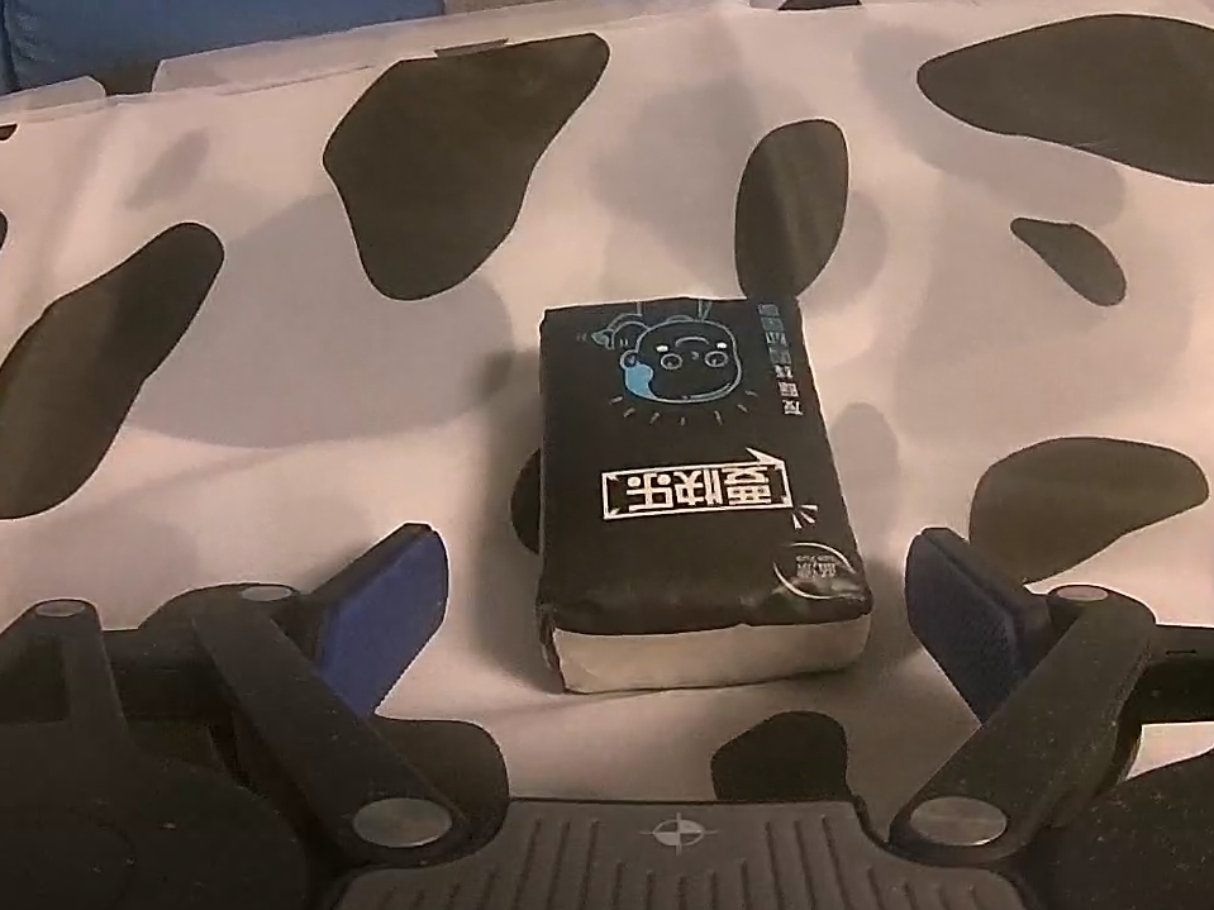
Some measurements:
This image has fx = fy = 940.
(1) Which one is closer to the lens, the cow-print cloth or the black tissue pack, in this image?
Solution: The nearer one is the black tissue pack.
(2) Is the breadth of the black tissue pack smaller than 3 centimetres?
Solution: no
